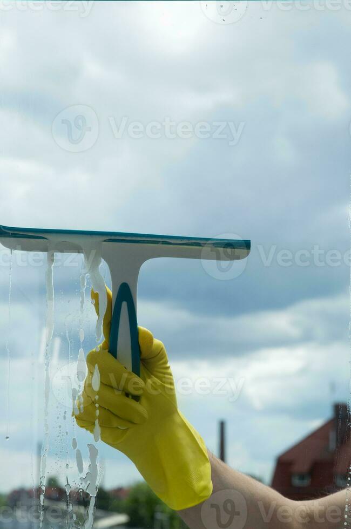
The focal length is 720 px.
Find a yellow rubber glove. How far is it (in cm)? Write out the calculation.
Pixel: (146, 420)
Opposite edges: (93, 293), (195, 504)
Size in the image = sqrt((195 - 93)**2 + (504 - 293)**2) = 234 px
Real size ~ 26.4 cm
Depth = focal length * real size / size in the image = 720 * 26.4 / 234 = 81.2 cm
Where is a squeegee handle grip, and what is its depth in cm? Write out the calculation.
Pixel: (133, 327)
Opposite edges: (121, 284), (135, 373)
Size in the image = sqrt((135 - 121)**2 + (373 - 284)**2) = 90 px
Real size ~ 9.9 cm
Depth = focal length * real size / size in the image = 720 * 9.9 / 90 = 79.2 cm
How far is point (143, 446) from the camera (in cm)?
82.4
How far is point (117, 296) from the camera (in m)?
0.790
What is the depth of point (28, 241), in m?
0.810
